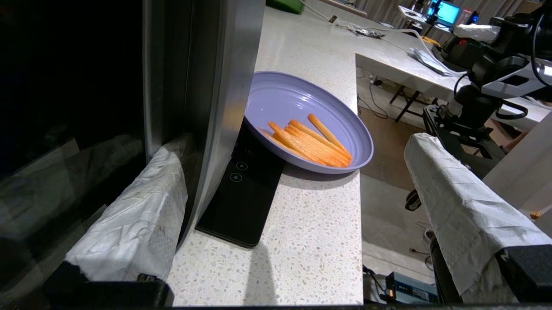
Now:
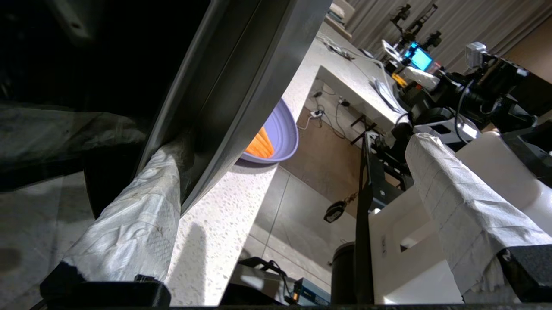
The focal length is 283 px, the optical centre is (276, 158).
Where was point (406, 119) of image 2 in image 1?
[468, 81]
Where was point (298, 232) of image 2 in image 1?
[370, 225]
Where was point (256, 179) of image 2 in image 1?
[346, 190]
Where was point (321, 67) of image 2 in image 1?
[356, 55]
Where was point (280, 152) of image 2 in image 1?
[358, 156]
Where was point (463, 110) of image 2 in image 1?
[539, 52]
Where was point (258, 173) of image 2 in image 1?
[345, 183]
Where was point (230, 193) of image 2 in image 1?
[329, 213]
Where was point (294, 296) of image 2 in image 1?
[390, 293]
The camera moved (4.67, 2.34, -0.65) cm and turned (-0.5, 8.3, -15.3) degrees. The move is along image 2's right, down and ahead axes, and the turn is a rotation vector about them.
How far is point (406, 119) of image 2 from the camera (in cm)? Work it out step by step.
Same point in image 1: (468, 81)
Lens distortion: small
Without the rotation = (468, 81) rotated by (0.5, -8.3, 15.3) degrees = (426, 129)
Disparity in x = 426 - 406 = 20 px
Pixels from centre = 426 - 276 = 150 px
Depth = (focal length * move right - pixels from centre * move ahead) / disparity = (283 * 4.67 - 150 * (-0.65)) / 20 = (1321.61 - (-97.5)) / 20 = 1419.11 / 20 = 71.0 cm
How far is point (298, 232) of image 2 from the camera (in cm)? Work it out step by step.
Same point in image 1: (370, 225)
Lens distortion: small
Without the rotation = (370, 225) rotated by (0.5, -8.3, 15.3) degrees = (307, 237)
Disparity in x = 307 - 298 = 9 px, too small to triangulate
Estimated depth ≈ 148.1 cm
